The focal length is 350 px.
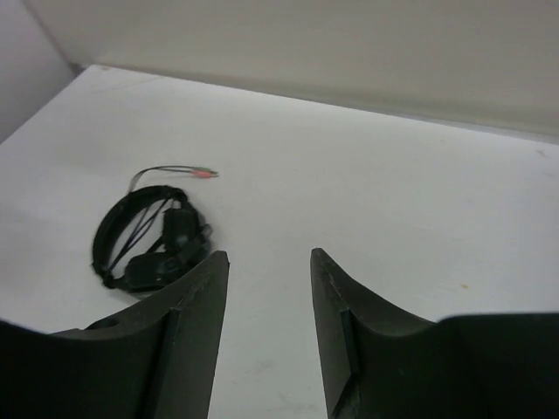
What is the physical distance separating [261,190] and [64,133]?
19.11 inches

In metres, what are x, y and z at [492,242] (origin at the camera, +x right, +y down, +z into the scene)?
(0.268, 0.038, 0.435)

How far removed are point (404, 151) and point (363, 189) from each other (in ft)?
0.325

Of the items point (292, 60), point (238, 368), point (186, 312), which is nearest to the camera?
point (186, 312)

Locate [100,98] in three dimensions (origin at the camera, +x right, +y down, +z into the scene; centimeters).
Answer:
(-41.3, -26.0, 77.9)

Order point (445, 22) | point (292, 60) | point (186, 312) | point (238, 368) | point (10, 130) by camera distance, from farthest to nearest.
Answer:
point (10, 130) → point (292, 60) → point (445, 22) → point (238, 368) → point (186, 312)

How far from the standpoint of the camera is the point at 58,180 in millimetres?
644

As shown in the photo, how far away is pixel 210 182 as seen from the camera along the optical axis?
573 mm

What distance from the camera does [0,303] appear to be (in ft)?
1.671

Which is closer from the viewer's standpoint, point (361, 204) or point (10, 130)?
point (361, 204)

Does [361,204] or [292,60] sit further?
[292,60]

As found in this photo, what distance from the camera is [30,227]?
58.8 centimetres

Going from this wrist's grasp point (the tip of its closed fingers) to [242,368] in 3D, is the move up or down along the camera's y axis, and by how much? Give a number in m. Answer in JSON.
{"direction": "down", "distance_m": 0.163}

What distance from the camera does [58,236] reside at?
565mm

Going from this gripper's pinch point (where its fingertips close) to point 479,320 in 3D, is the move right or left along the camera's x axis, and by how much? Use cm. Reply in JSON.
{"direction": "right", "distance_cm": 2.5}

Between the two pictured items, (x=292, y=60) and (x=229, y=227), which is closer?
(x=229, y=227)

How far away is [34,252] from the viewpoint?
554 mm

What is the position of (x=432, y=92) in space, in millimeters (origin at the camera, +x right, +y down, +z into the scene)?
(247, -195, 558)

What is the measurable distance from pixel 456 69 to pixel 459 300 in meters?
0.340

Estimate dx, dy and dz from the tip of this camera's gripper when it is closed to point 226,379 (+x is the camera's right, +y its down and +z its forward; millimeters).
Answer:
(-58, 174, 247)

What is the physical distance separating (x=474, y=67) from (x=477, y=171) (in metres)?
0.152

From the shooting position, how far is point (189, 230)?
1.467ft

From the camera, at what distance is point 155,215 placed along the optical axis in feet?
1.814

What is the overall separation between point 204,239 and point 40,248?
0.309 meters

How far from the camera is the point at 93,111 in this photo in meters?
0.754

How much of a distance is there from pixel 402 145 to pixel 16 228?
0.669 metres

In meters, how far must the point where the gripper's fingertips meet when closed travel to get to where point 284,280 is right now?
0.312
